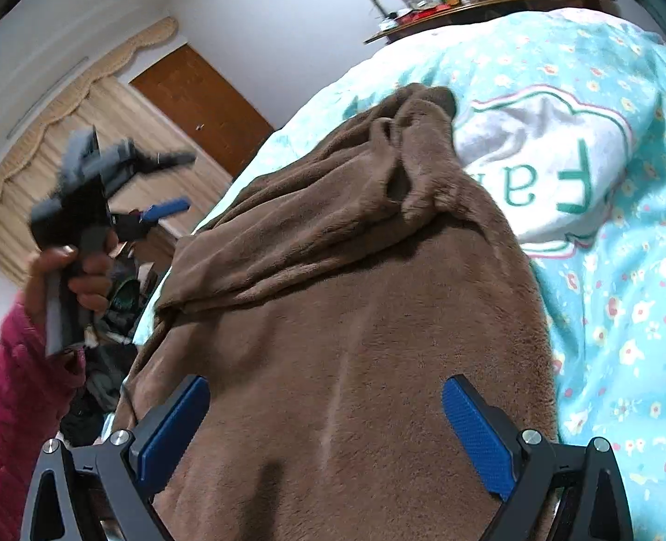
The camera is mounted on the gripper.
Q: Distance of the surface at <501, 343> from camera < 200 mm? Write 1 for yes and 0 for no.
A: 1
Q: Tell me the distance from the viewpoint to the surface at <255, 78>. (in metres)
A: Estimated at 2.819 m.
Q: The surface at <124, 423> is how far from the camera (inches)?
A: Roughly 9.9 in from the viewpoint.
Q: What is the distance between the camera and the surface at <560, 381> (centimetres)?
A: Approximately 9.6 cm.
